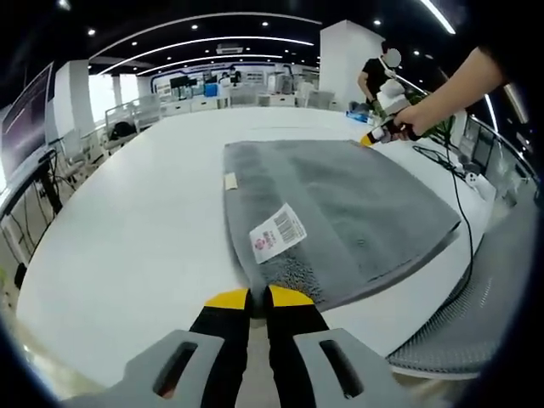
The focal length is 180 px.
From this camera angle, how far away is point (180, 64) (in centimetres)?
414.9

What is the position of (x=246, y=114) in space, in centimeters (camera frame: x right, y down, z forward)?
(-9.0, -42.7, 74.7)

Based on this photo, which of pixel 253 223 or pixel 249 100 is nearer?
pixel 253 223

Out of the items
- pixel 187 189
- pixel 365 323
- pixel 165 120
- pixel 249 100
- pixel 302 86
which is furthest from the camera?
pixel 302 86

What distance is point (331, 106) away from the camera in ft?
8.524

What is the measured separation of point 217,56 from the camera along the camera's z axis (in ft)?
14.142

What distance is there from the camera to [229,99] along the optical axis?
238.0cm

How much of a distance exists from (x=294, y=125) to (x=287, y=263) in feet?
1.785

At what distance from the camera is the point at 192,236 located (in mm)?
167

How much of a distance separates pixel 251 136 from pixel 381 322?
0.449m

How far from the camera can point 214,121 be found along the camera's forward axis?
2.010ft

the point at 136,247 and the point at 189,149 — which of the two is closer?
the point at 136,247

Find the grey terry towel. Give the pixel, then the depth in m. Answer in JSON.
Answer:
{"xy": [340, 204], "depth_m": 0.199}

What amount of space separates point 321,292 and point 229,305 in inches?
2.69

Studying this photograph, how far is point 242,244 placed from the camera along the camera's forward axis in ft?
0.512

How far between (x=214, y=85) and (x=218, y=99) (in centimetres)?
85.5

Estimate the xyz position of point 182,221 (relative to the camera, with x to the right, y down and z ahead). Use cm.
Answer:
(-9.3, 1.5, 18.3)

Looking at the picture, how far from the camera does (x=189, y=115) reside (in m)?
0.836
